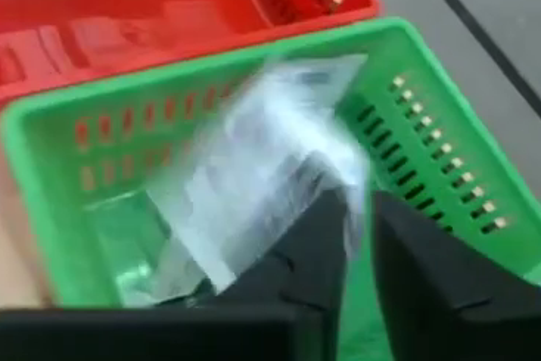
Question: What distance along the pointing axis separates the jaws from the green bin at (x=136, y=230)?
Answer: Approximately 0.055 metres.

Question: What's the lateral misalignment of the red bin at (x=92, y=43) relative to the jaws?
Answer: Left 0.106 metres.

Question: For the green bin at (x=136, y=230), what's the left/right correction for the gripper?
Answer: Left 0.075 metres.

